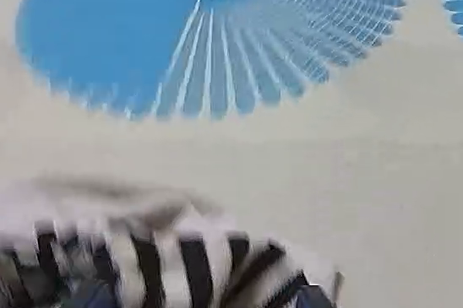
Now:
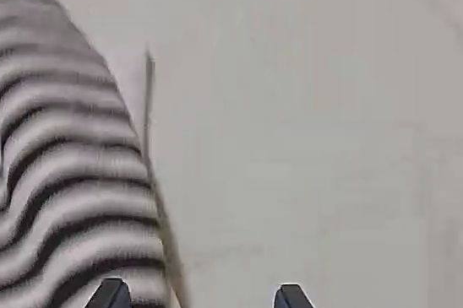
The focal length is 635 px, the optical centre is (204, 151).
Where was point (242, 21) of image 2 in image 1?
[437, 233]
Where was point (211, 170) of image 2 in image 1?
out of view
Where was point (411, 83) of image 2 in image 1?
out of view
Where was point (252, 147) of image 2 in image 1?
out of view
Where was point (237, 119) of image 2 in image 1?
out of view
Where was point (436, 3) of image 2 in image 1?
out of view
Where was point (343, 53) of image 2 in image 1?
out of view
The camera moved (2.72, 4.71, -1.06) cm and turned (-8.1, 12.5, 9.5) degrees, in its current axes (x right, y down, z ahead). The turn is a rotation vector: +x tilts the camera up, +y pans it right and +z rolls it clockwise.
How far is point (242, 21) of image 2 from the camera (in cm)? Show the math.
In image 1: (437, 233)
Lens distortion: too large to triangulate
Depth by eye ≈ 30.0 cm
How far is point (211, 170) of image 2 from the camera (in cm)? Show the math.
In image 1: out of view, so can't triangulate
Depth by eye ≈ 25.3 cm
